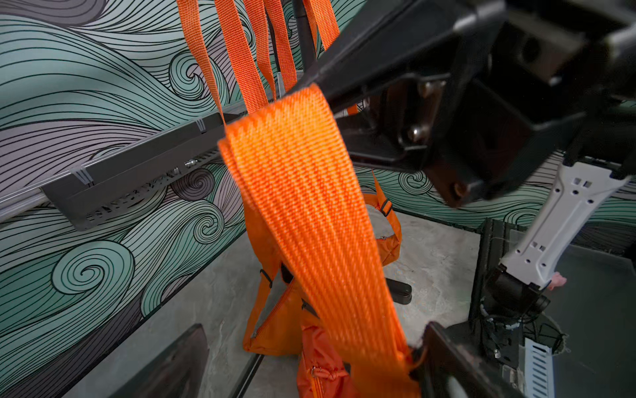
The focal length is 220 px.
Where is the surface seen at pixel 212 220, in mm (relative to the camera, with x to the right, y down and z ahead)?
(-352, 54, 771)

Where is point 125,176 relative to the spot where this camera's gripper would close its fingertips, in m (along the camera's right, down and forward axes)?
(-0.355, -0.097, 0.325)

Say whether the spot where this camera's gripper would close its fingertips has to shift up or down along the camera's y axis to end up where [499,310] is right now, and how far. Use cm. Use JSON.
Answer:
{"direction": "down", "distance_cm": 15.5}

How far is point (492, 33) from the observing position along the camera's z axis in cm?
7.1

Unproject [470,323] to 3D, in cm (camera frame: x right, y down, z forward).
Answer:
(34.2, 24.4, 48.5)

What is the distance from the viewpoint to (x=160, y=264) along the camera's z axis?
0.660 m

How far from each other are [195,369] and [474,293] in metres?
0.639

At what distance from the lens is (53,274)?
48.3 centimetres

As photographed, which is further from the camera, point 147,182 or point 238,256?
point 238,256

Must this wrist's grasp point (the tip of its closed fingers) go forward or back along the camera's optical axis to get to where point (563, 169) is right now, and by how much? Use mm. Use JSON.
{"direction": "forward", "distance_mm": 209}

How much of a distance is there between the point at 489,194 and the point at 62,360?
2.835 ft

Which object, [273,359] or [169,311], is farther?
[169,311]

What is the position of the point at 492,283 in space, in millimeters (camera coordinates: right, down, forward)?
(326, 136, 405)

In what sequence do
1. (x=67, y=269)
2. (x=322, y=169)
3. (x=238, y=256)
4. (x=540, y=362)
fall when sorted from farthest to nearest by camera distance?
(x=238, y=256) > (x=67, y=269) > (x=540, y=362) > (x=322, y=169)

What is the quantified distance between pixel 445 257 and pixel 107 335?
932 millimetres

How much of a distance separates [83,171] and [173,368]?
584mm

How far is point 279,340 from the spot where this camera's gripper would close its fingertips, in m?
0.434

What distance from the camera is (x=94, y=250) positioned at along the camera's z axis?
0.532 metres

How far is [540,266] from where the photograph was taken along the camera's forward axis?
0.354 m

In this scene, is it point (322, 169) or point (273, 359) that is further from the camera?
point (273, 359)

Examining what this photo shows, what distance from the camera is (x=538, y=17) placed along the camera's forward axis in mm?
69

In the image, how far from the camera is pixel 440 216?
0.797m

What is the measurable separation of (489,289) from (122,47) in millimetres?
890

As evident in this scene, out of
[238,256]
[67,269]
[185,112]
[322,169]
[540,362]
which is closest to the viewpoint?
[322,169]

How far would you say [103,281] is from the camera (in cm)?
55.7

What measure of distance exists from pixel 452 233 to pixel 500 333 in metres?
0.289

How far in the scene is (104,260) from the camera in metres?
0.552
